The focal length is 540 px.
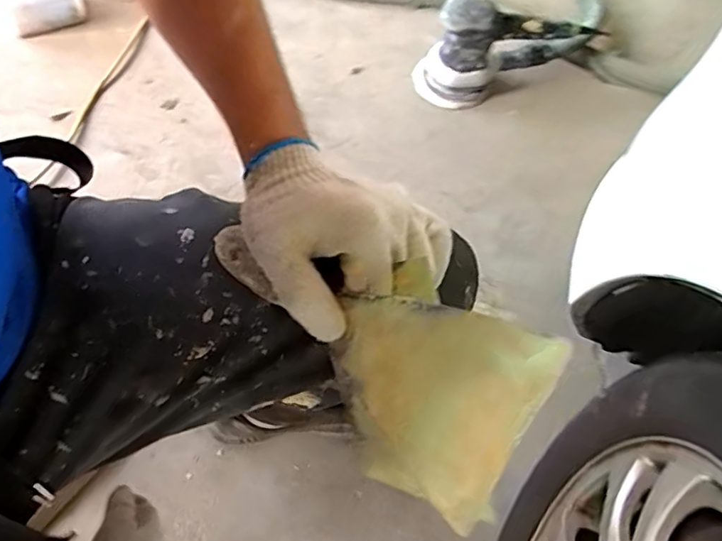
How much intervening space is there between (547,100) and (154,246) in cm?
103.9

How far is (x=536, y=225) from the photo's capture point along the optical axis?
3.345 feet

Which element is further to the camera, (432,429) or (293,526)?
(293,526)

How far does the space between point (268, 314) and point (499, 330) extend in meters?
0.161

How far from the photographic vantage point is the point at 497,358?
0.248 meters

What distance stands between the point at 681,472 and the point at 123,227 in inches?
20.02

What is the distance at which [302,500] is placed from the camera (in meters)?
0.741

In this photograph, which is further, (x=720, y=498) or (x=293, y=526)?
(x=293, y=526)

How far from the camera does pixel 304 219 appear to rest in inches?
11.58

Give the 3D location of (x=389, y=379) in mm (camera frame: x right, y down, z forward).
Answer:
(13, 57, 287)

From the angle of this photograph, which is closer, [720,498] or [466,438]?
[466,438]

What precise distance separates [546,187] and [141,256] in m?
0.822

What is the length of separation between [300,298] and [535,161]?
854 mm

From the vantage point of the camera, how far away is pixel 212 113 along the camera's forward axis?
1.012 m

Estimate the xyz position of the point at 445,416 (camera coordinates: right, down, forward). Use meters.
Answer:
(0.039, 0.070, 0.269)

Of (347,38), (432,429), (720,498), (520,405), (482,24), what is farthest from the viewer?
(347,38)

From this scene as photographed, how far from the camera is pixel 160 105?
3.266 ft

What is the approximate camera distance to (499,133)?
107.3 cm

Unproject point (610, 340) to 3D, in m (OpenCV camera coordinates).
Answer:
(0.296, 0.084, 0.707)

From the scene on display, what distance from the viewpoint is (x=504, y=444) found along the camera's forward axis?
0.833 ft

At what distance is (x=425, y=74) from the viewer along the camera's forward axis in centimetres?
107.5

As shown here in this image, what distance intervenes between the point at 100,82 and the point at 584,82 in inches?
38.69

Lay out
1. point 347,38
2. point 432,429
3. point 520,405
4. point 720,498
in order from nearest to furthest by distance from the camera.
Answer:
point 520,405 → point 432,429 → point 720,498 → point 347,38
